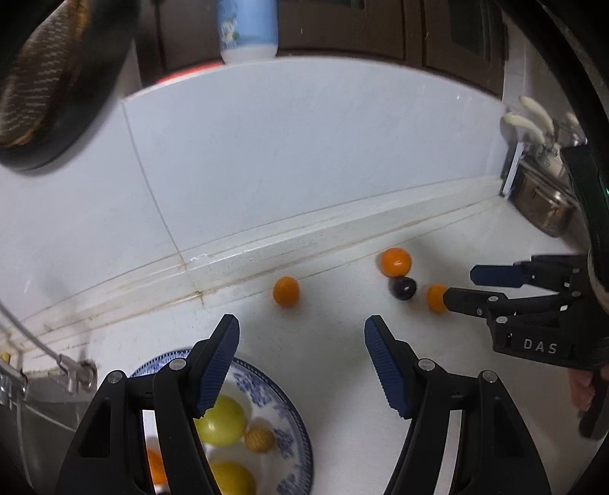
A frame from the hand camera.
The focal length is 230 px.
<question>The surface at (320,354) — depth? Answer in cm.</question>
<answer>Approx. 22.2 cm</answer>
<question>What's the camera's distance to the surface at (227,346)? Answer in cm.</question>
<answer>Approx. 9.8 cm</answer>
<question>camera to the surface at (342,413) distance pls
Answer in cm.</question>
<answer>Approx. 17.6 cm</answer>
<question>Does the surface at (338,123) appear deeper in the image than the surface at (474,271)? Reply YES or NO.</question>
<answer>YES</answer>
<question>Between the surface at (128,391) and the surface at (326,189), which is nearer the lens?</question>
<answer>The surface at (128,391)</answer>
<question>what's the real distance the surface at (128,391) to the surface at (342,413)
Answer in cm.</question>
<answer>Approx. 18.0 cm</answer>
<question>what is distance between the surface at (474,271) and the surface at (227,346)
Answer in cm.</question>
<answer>Approx. 20.0 cm</answer>
